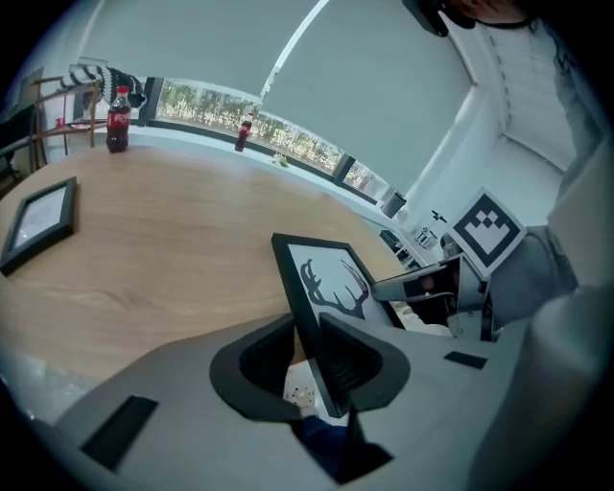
depth at pixel x=237, y=153 (cm):
73.9
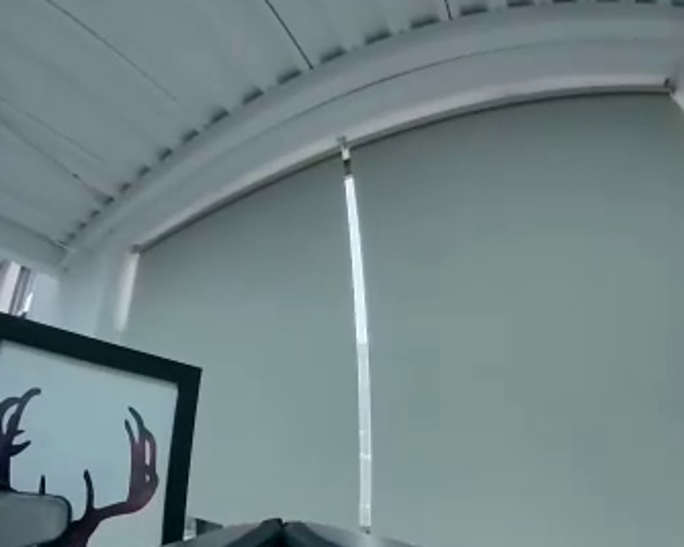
depth at pixel x=355, y=253 (cm):
144.9
